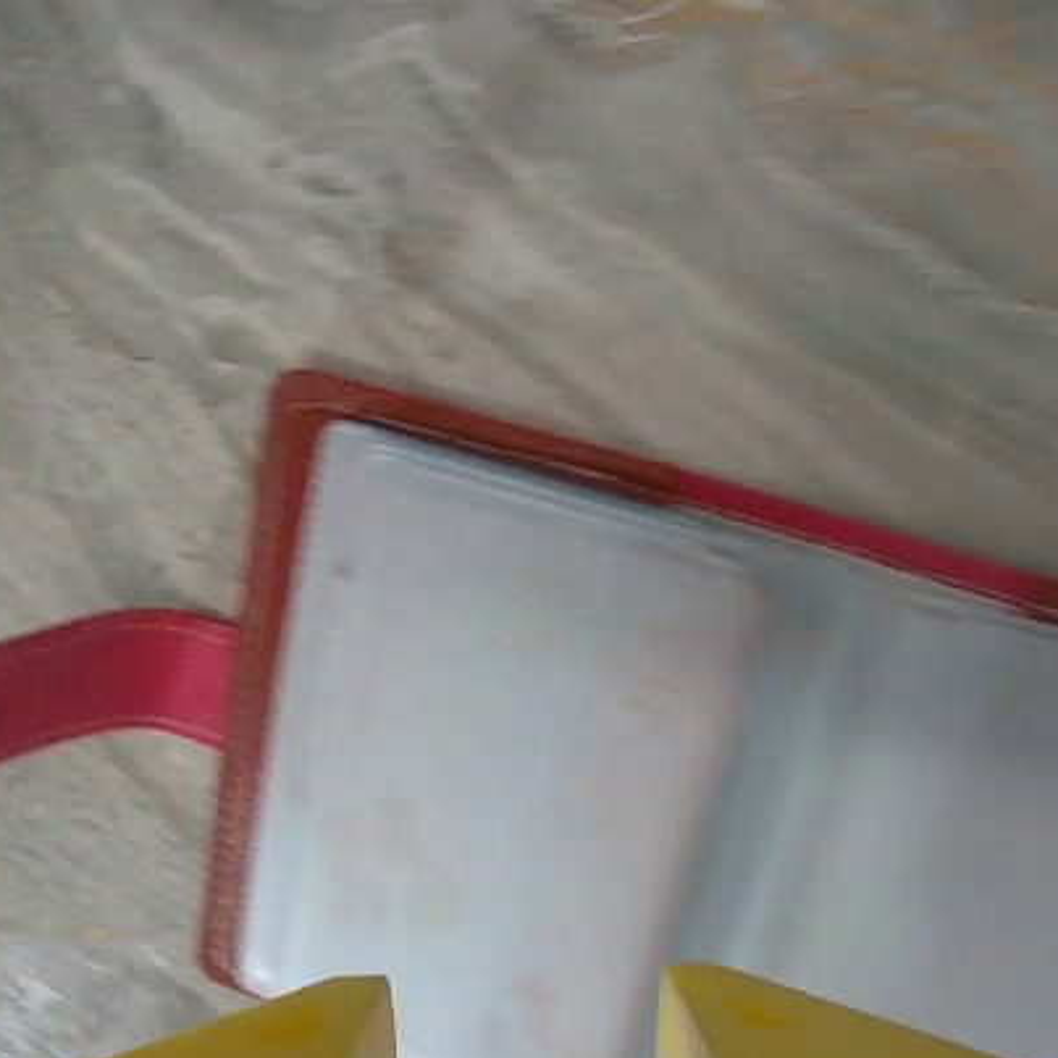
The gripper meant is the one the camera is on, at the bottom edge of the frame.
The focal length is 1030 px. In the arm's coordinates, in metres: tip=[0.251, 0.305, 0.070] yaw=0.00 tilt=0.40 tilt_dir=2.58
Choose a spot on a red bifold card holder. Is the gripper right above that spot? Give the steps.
Red bifold card holder: at (573, 715)
Spot straight below the gripper: (641, 820)
Offset right in the picture ≈ -0.010 m
Offset up in the picture ≈ 0.014 m
Picture right, in the arm's axes = (cos(yaw), sin(yaw)) = (cos(0.00), sin(0.00)) = (1.000, 0.000)
Picture up, in the arm's axes = (-sin(yaw), cos(yaw)) = (0.000, 1.000)
Move = offset right * picture right + offset up * picture up = -0.010 * (1.000, 0.000) + 0.014 * (0.000, 1.000) = (-0.010, 0.014) m
Target = tip + move = (0.251, 0.305) + (-0.010, 0.014) = (0.241, 0.319) m
Length of the move = sqrt((-0.010)^2 + 0.014^2) = 0.017 m
Lined up (within 0.02 m)? 0.017 < 0.02, so yes
